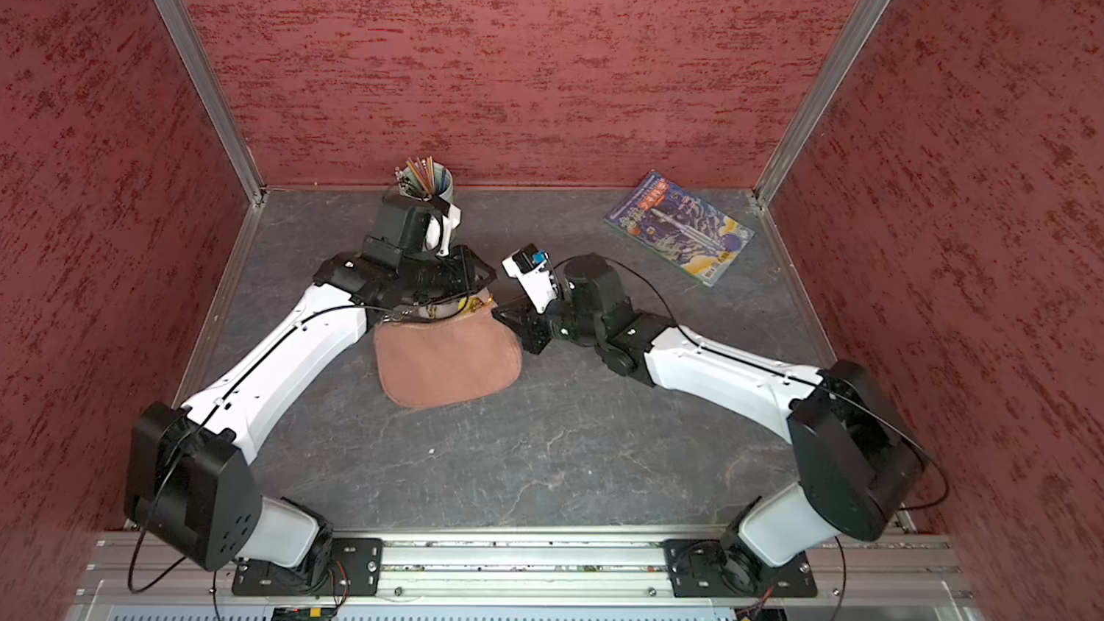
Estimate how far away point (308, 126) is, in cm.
113.5
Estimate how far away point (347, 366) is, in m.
0.96
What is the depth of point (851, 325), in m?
0.98
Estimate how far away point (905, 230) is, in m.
0.86
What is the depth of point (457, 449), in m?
0.86
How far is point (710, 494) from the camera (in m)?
0.83
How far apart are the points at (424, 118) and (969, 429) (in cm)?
102.9
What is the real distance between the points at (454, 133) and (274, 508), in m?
0.80
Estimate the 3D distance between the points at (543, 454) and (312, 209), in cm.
72.6
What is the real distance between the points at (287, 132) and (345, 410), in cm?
60.9
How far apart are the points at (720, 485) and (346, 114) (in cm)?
96.2
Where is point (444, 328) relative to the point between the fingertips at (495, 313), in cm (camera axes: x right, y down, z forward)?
-8.3, 3.0, 3.2
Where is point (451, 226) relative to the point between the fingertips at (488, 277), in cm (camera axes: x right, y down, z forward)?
-5.2, -7.5, -4.6
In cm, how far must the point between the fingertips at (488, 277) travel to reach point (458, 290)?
10.6
